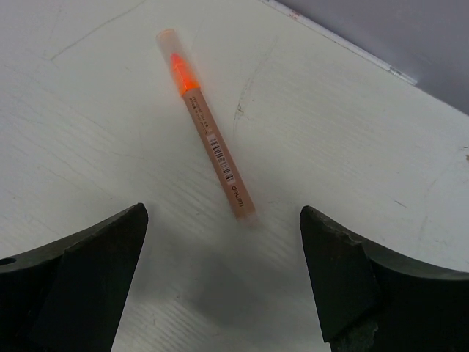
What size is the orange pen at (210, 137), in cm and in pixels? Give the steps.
Physical size ~ 12.6 cm
Edges: (163, 31), (249, 222)
Apparent size = sqrt((249 - 163)**2 + (222 - 31)**2) = 209 px
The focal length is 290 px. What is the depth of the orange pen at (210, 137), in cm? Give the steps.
Depth = focal length * physical size / apparent size = 290 * 12.6 / 209 = 17.5 cm
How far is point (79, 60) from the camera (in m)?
0.173
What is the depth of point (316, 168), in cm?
16.2
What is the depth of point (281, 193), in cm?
16.0
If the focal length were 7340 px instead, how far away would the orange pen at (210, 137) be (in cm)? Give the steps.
Depth = focal length * physical size / apparent size = 7340 * 12.6 / 209 = 442.5 cm
